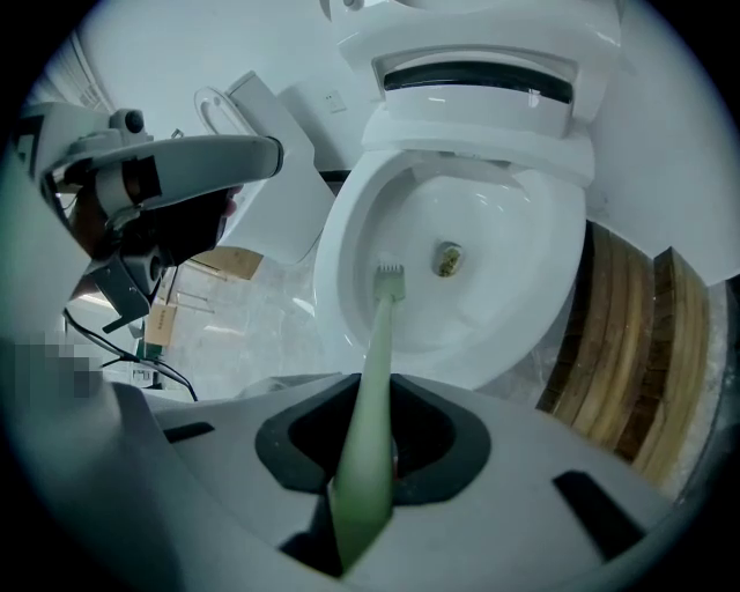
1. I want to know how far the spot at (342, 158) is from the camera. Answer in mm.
Estimated at 777 mm.
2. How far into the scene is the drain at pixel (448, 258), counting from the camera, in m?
It's 0.472 m away.
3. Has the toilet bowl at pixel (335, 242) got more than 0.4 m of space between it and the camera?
No.
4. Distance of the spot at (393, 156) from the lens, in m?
0.284 m or so.
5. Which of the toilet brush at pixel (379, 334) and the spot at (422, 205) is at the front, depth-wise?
The toilet brush at pixel (379, 334) is in front.
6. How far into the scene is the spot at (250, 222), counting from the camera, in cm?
About 56.6 cm from the camera.
